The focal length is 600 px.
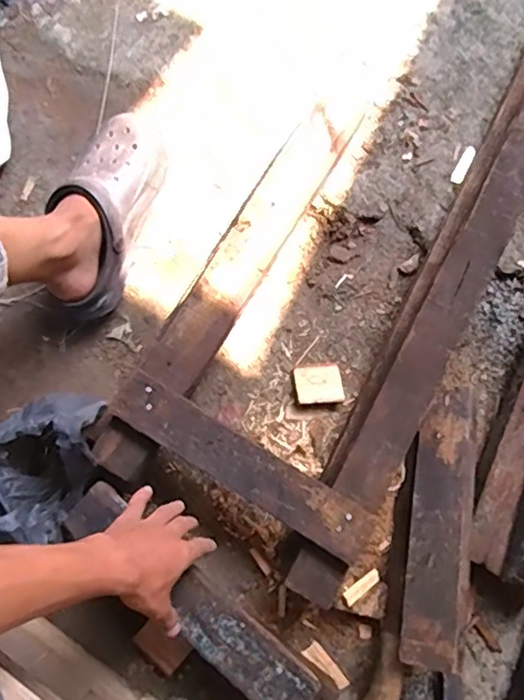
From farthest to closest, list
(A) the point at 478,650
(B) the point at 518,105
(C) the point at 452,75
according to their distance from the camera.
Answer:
(C) the point at 452,75, (B) the point at 518,105, (A) the point at 478,650

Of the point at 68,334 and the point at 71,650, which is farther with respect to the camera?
the point at 68,334

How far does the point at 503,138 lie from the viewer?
2.567ft

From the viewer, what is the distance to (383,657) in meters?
0.667

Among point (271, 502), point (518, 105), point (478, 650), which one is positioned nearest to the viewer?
point (271, 502)

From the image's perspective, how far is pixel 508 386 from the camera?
790 mm

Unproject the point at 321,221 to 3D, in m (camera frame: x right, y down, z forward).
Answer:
(0.083, -0.180, 0.848)

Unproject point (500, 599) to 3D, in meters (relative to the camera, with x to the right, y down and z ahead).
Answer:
(0.289, 0.303, 0.723)

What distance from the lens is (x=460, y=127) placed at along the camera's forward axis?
2.879ft

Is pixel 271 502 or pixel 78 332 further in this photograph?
pixel 78 332

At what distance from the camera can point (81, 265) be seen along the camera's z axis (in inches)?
29.26

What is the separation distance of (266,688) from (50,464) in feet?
1.192

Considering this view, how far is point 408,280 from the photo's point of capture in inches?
33.13

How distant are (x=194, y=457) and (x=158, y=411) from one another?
6.7cm

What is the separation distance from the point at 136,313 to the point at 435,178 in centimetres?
46.1

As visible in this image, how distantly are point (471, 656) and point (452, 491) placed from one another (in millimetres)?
209

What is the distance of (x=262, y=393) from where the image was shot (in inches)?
31.19

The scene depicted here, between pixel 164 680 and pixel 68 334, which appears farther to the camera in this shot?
pixel 68 334

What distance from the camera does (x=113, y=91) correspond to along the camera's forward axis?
87.7 centimetres

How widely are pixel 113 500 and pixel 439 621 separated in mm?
376

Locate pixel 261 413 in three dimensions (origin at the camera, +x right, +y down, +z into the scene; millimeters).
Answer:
(-1, 83, 787)

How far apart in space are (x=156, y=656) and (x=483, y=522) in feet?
1.349

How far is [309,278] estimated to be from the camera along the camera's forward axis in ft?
2.772
